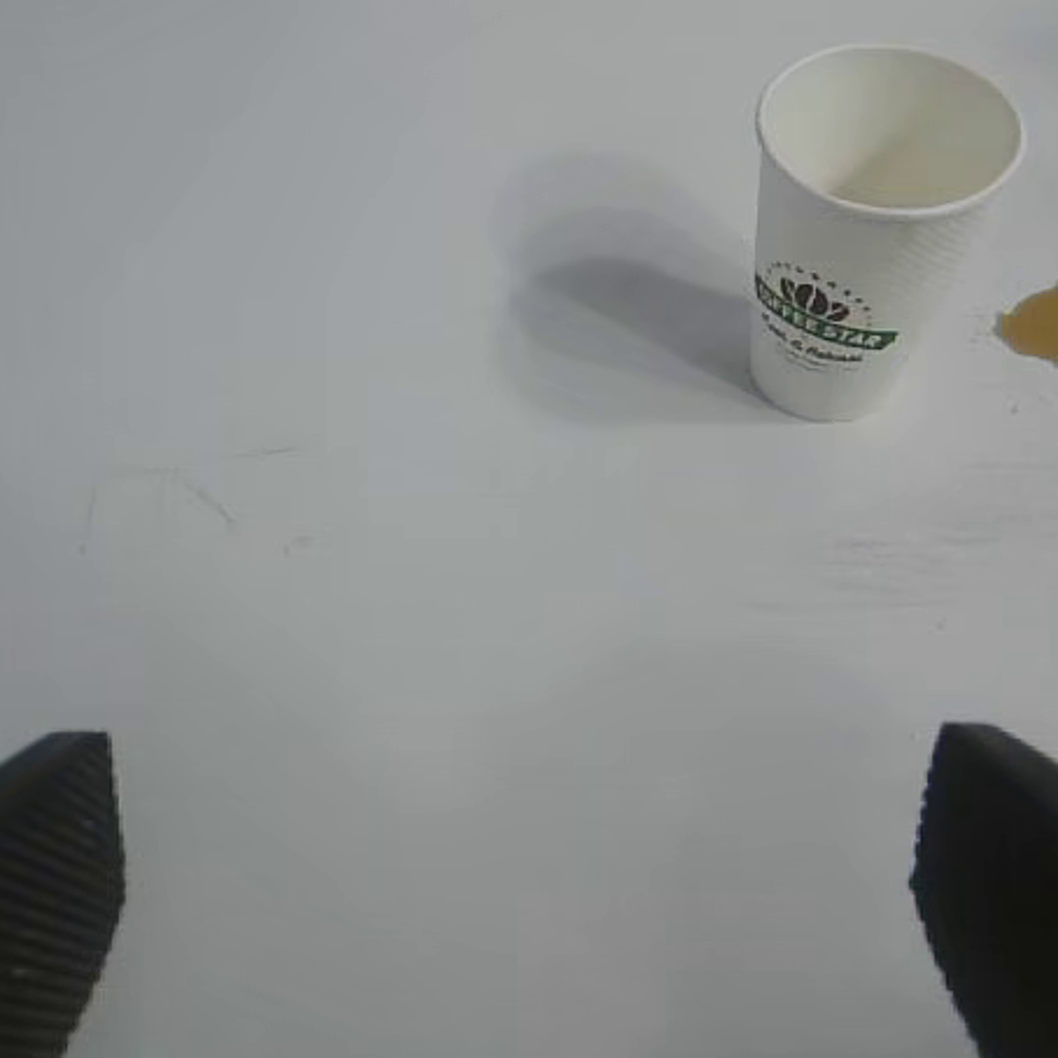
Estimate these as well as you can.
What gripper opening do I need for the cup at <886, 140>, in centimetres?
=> 7.4 cm.
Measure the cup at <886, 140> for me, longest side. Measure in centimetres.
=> 13.1 cm.
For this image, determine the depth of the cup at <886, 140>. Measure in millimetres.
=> 449 mm.
